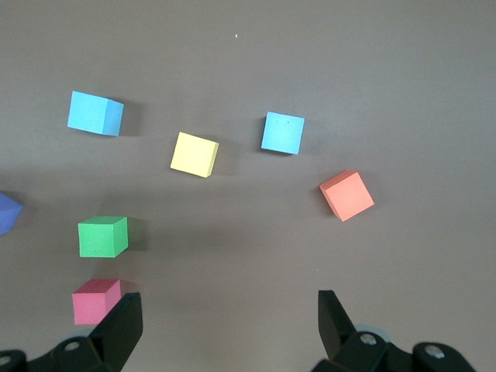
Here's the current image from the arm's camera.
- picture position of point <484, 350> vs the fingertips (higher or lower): lower
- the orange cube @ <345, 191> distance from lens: 0.50 metres
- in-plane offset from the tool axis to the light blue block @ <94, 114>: 0.24 metres left; 0.14 metres up
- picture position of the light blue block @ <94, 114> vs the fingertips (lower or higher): higher
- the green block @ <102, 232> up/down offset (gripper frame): 0.06 metres down
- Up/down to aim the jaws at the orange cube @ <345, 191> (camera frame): up
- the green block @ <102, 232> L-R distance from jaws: 0.24 metres left
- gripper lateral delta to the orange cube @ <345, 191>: 0.17 metres right
